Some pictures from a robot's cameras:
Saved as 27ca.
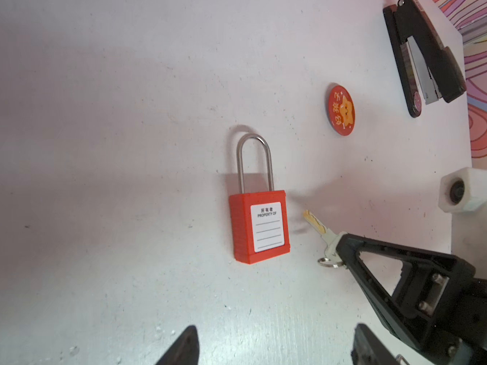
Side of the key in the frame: right.
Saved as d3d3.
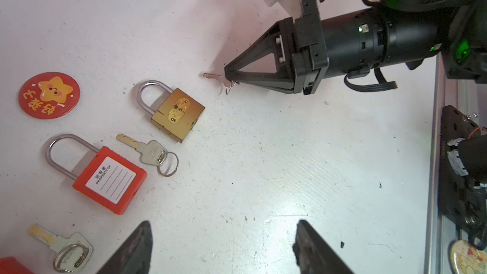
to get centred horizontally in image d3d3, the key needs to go right.
